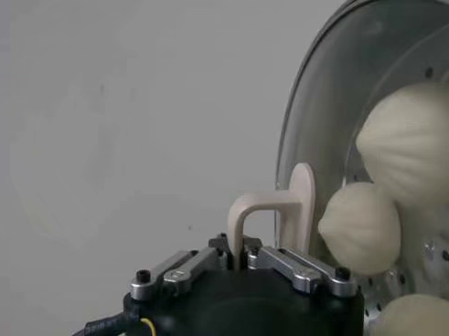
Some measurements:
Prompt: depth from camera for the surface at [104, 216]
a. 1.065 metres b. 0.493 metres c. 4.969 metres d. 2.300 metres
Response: b

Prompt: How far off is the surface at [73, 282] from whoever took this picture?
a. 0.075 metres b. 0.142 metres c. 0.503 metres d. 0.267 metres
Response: c

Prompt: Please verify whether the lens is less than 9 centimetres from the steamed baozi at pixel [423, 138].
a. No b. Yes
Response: a

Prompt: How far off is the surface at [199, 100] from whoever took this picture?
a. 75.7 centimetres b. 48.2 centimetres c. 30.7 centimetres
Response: b

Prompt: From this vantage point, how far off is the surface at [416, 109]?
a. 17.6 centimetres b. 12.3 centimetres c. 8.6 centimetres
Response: a

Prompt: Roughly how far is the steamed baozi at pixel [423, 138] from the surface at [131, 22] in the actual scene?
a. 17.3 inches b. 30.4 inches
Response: a

